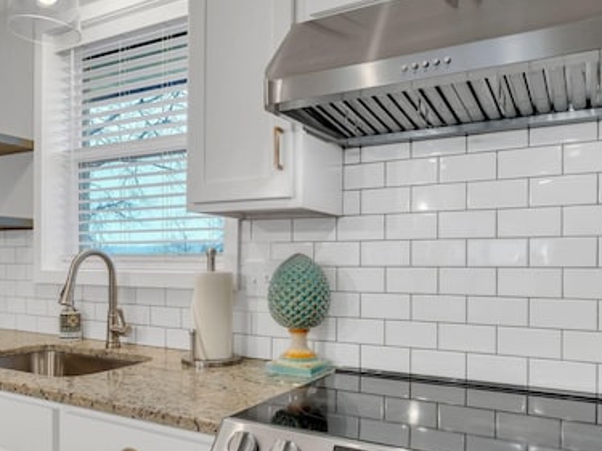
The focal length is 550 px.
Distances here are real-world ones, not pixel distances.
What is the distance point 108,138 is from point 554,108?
1.80 meters

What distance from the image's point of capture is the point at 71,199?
8.38 feet

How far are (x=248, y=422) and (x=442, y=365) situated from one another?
69 cm

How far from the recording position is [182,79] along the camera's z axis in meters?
2.27

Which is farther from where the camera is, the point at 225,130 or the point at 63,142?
the point at 63,142

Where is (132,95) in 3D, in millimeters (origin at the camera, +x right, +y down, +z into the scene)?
(-732, -559, 2403)

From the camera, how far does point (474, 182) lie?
1.60m

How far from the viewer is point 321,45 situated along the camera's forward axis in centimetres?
134

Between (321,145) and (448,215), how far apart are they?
1.37 ft

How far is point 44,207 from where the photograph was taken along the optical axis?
2481 mm

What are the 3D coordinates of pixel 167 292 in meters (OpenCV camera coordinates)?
(-0.53, 0.27, 2.14)

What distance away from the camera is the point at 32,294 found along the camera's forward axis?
2545 mm

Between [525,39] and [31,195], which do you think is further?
[31,195]

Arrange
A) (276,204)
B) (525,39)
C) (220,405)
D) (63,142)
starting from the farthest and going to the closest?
(63,142), (276,204), (220,405), (525,39)

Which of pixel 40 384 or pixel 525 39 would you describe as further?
pixel 40 384

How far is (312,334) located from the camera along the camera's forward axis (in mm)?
1786

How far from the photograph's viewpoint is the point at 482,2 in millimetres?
1194

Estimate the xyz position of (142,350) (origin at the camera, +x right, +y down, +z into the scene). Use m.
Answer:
(-0.61, 0.48, 2.08)

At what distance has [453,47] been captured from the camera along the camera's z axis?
1.13 meters

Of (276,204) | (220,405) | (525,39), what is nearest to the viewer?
(525,39)

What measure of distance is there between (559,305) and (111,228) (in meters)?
1.81

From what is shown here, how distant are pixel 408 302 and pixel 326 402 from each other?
1.49 ft

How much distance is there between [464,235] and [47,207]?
1857 millimetres
